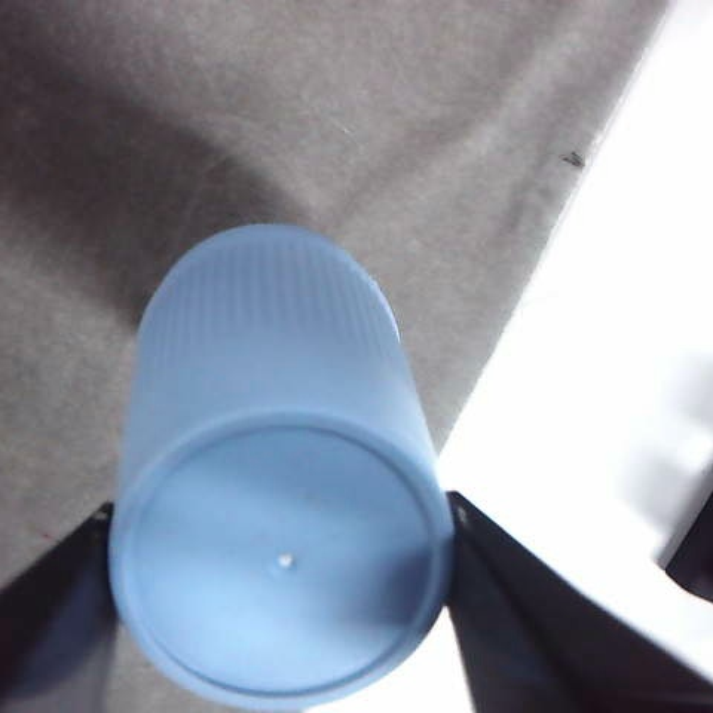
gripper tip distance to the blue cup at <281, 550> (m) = 0.017
